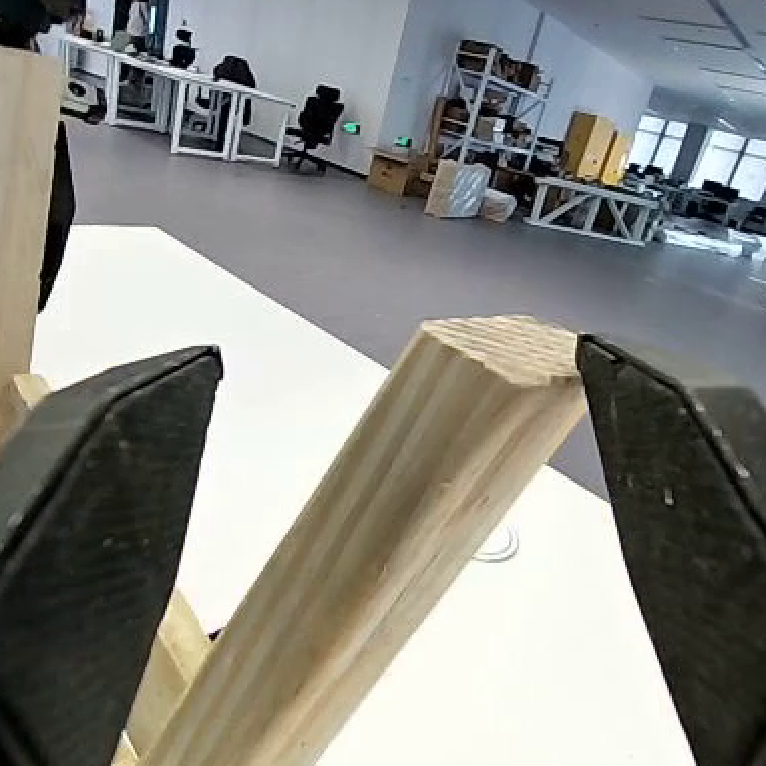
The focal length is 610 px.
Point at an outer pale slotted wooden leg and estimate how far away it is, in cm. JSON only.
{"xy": [477, 403], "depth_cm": 9.5}
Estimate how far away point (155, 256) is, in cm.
73.1
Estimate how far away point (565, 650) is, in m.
0.312
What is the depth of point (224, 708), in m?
0.131
